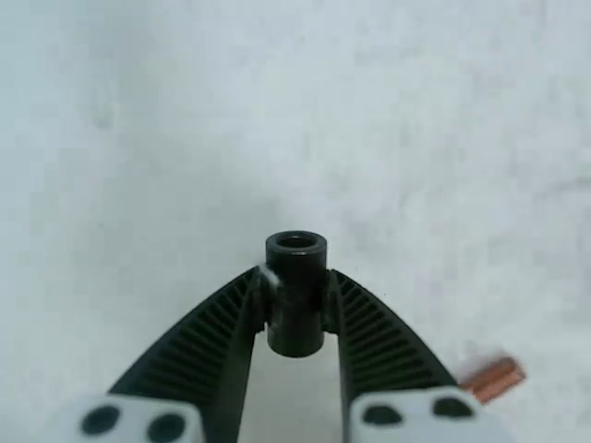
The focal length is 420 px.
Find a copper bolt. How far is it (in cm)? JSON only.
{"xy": [491, 377], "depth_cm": 14.2}
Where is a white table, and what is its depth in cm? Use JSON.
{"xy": [139, 138], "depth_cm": 16.4}
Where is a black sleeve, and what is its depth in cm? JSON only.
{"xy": [295, 308], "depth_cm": 12.4}
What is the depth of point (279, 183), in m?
0.15
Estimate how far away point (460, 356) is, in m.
0.14
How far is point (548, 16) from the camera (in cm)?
11.3
